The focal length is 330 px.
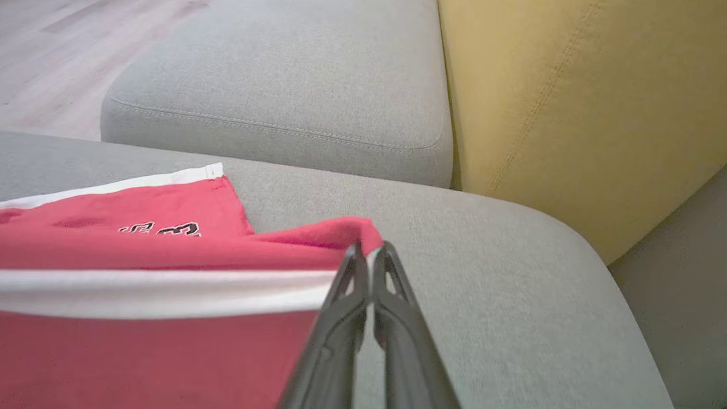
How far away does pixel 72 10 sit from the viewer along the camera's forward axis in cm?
151.6

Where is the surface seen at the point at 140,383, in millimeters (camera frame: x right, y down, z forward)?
(-125, 101, 179)

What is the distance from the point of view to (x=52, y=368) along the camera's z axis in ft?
0.568

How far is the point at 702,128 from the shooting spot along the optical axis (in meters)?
0.372

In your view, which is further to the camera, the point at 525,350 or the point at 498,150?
the point at 498,150

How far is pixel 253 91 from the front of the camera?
1.655 ft

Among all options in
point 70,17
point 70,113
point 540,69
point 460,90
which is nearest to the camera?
point 540,69

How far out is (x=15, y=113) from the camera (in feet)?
3.164

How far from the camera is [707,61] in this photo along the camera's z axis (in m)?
0.324

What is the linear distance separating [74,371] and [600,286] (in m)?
0.421

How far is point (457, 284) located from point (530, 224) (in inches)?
5.75

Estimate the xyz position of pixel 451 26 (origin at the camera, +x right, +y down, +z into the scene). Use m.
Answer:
(0.223, -0.448, 0.862)

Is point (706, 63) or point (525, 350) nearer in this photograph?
point (525, 350)

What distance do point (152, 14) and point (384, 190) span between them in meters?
1.772

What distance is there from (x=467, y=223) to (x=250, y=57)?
441 millimetres

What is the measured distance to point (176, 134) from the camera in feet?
1.606

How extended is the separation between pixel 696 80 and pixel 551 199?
0.199m

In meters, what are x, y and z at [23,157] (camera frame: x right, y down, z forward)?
(-0.356, -0.050, 0.342)

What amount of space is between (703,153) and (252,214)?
1.751 feet

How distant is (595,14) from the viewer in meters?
0.333

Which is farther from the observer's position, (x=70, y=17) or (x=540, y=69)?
(x=70, y=17)

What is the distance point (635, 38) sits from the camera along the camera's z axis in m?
0.325

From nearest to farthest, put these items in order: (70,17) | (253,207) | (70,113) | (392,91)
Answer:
(253,207) < (392,91) < (70,113) < (70,17)
